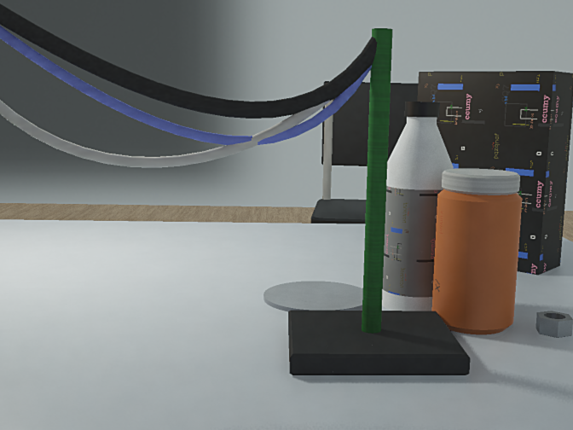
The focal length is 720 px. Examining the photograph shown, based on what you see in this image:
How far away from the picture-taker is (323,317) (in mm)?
555

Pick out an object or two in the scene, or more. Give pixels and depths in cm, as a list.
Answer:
- bottle (413, 210): 60.4 cm
- nut (554, 324): 55.8 cm
- coaster (315, 296): 65.5 cm
- jar (477, 250): 54.8 cm

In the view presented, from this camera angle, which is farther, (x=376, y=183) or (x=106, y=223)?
(x=106, y=223)

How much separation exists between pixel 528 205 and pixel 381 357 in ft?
1.187

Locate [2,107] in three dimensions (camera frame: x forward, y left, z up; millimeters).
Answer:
(495, 192, 72)

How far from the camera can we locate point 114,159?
19.73 inches

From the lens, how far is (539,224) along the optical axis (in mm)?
754

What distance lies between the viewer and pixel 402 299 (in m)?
0.620

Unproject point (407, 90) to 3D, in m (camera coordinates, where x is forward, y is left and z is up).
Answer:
(2.325, -0.394, 0.408)

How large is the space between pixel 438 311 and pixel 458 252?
55 millimetres

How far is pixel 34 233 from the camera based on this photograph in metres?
0.953

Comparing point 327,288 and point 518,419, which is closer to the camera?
point 518,419

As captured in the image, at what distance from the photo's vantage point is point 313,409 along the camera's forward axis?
1.401ft

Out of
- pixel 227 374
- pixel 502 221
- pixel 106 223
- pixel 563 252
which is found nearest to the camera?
pixel 227 374

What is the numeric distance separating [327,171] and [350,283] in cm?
167.8

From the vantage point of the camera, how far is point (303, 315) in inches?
22.10

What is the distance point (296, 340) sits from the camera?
50.2 centimetres

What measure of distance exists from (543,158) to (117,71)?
18.20 inches
